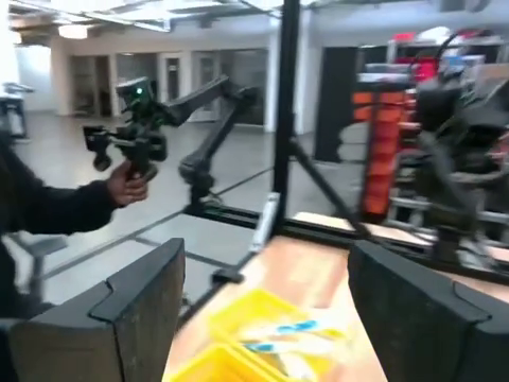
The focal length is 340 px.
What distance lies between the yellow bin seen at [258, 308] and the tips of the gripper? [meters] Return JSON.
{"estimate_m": 0.436}
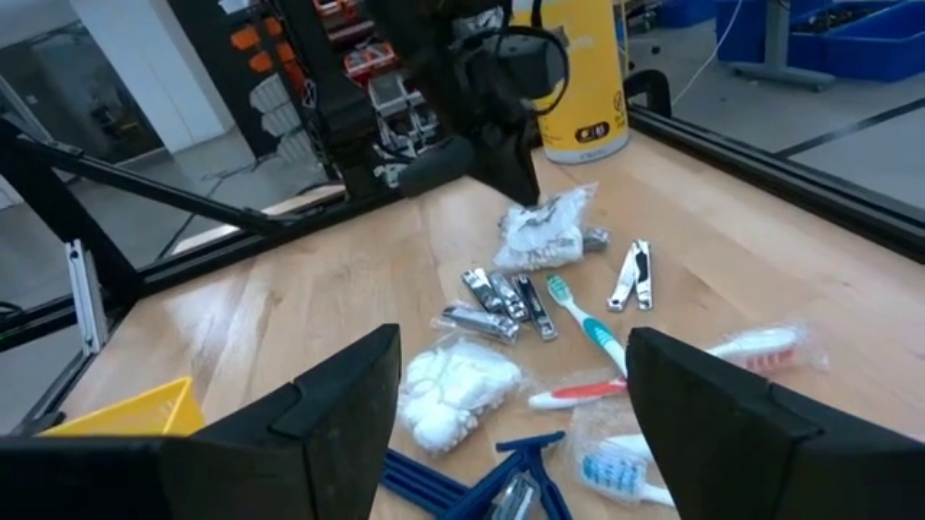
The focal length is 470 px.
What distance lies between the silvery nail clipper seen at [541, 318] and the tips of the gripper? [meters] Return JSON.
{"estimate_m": 0.256}
